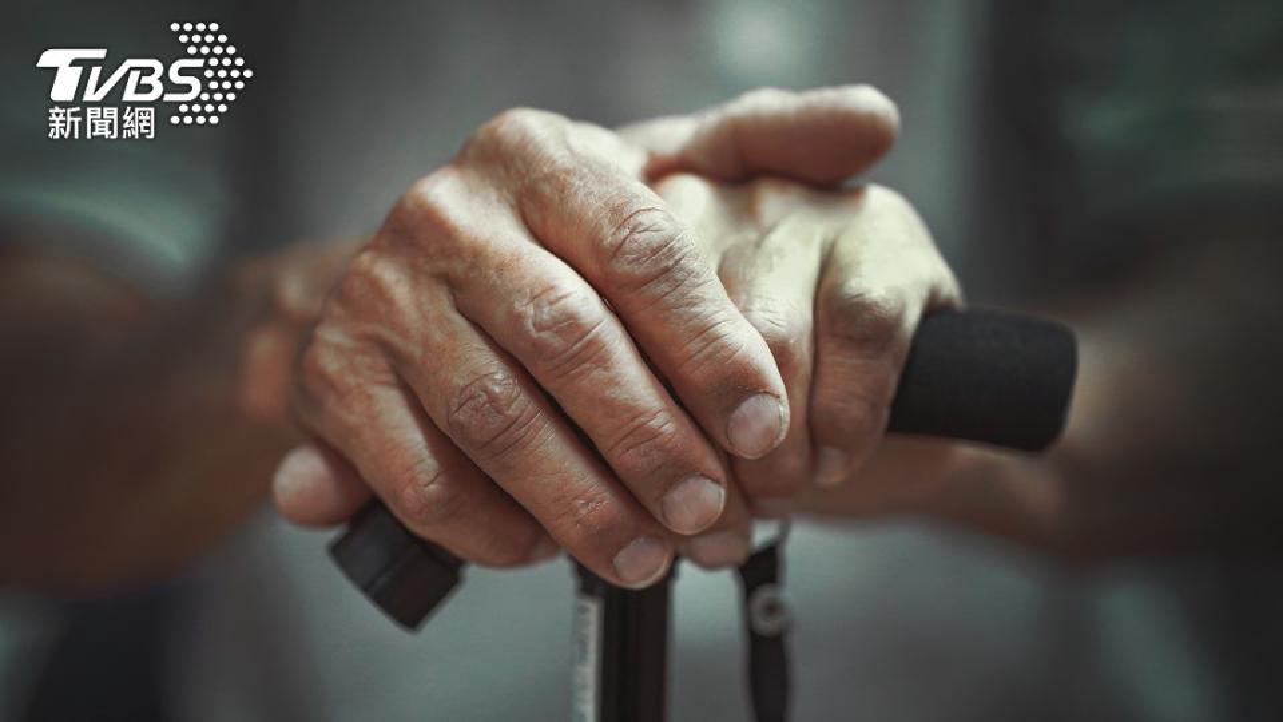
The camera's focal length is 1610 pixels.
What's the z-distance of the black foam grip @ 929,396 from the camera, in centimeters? The black foam grip @ 929,396 lies at roughly 30.9 cm from the camera.
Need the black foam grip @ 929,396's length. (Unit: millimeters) The overall length of the black foam grip @ 929,396 works out to 145 mm.
